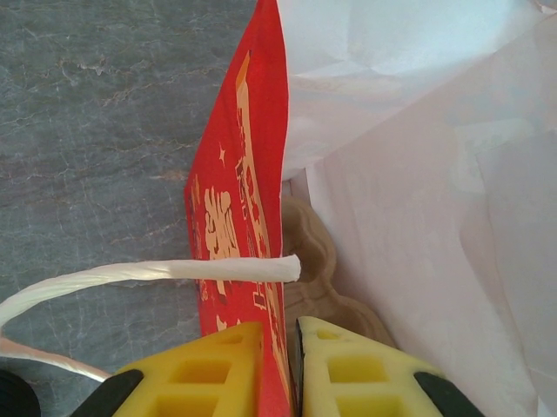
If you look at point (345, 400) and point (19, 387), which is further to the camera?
point (19, 387)

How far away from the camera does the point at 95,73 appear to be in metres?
0.324

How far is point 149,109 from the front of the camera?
1.100 ft

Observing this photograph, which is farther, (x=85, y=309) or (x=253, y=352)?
(x=85, y=309)

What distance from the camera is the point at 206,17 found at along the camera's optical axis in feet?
1.221

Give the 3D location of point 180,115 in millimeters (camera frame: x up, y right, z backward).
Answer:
(94, -94, -344)

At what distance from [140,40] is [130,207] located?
172 millimetres

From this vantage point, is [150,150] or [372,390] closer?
[372,390]

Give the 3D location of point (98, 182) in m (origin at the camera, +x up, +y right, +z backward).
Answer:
(0.024, -0.160, -0.310)

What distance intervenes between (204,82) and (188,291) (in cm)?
21.4

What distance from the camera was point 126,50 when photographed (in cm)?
33.8

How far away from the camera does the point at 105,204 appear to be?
309 millimetres

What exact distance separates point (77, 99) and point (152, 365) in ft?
1.062

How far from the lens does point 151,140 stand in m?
0.331

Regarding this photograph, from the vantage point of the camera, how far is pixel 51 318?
0.281 meters

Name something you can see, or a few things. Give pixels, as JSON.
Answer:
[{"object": "brown carrier", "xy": [314, 261]}]

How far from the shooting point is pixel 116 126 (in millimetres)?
323

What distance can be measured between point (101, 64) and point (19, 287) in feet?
0.703
